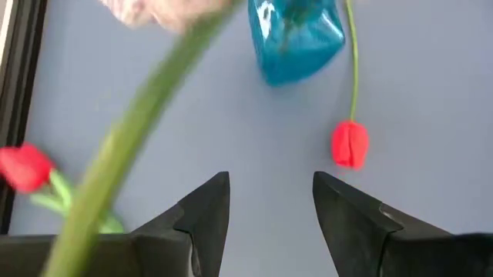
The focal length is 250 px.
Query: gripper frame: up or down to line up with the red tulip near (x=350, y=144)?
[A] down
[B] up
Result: [A]
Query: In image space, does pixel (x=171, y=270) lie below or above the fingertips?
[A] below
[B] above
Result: [A]
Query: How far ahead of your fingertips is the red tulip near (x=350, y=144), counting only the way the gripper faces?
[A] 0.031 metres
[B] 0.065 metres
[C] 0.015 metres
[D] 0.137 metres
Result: [D]
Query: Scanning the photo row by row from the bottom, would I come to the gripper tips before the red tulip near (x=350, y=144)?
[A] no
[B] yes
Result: [B]
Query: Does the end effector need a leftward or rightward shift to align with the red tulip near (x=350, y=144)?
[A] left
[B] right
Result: [B]
